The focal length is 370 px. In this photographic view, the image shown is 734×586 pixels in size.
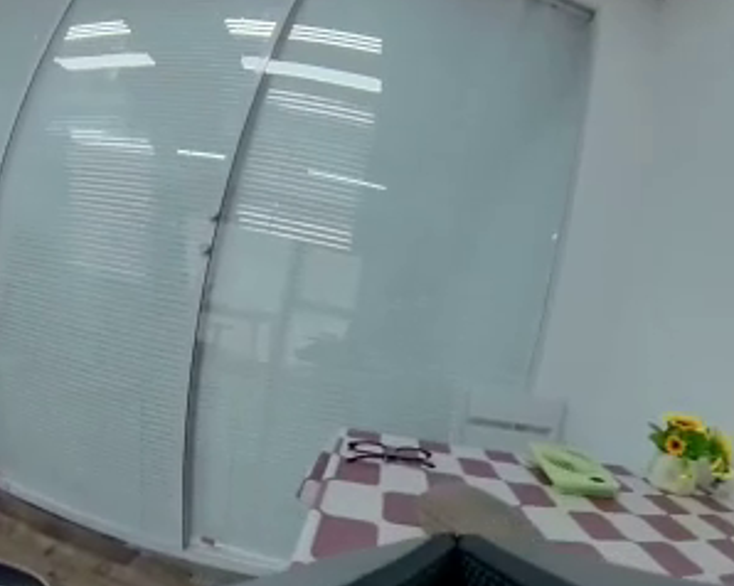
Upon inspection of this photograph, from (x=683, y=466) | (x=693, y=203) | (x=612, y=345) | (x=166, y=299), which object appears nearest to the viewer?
(x=683, y=466)

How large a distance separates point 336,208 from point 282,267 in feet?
0.791

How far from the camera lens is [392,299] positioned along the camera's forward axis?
1.135 meters

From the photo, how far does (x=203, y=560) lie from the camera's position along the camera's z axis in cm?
108.5

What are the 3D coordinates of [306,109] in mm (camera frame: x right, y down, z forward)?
(-207, -590, 1197)

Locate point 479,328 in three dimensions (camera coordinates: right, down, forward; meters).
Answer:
(0.345, 0.107, 1.114)

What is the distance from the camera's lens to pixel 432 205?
1.151 meters

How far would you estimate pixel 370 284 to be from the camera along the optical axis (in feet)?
3.747

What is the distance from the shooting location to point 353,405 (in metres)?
1.116

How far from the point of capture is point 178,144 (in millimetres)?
1203

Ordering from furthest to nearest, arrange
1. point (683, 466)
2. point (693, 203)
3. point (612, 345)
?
1. point (612, 345)
2. point (693, 203)
3. point (683, 466)

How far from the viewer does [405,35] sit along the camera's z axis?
1204 millimetres

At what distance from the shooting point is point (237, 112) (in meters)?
1.202

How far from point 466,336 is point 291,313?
1.767ft

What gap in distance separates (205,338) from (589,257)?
4.123 ft

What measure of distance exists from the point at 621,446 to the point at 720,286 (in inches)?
20.82

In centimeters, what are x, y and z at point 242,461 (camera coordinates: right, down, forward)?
(-41.8, 52.3, 112.5)

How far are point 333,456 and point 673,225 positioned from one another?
1.111 m

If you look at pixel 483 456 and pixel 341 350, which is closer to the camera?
pixel 483 456

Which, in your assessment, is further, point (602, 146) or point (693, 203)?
point (602, 146)

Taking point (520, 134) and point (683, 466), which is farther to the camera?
point (520, 134)

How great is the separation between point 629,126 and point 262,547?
198.7 centimetres

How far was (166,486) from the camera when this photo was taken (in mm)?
1123
